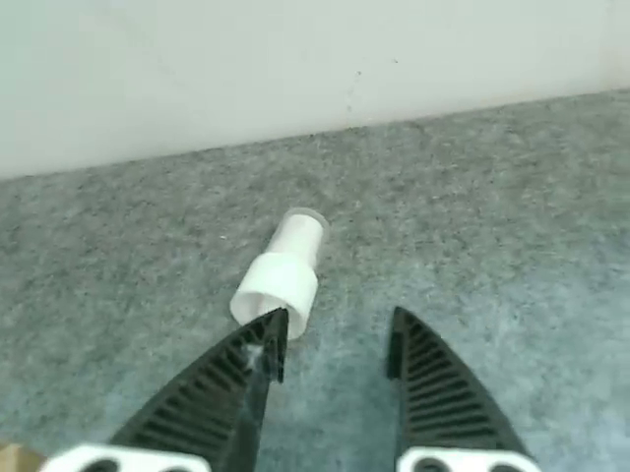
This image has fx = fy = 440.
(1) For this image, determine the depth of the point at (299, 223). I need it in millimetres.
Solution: 162
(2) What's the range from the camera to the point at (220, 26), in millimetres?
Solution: 189
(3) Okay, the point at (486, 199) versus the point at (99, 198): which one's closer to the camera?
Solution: point at (486, 199)
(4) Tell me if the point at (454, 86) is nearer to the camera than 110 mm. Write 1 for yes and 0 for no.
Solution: 0
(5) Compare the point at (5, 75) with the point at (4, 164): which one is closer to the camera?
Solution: point at (5, 75)
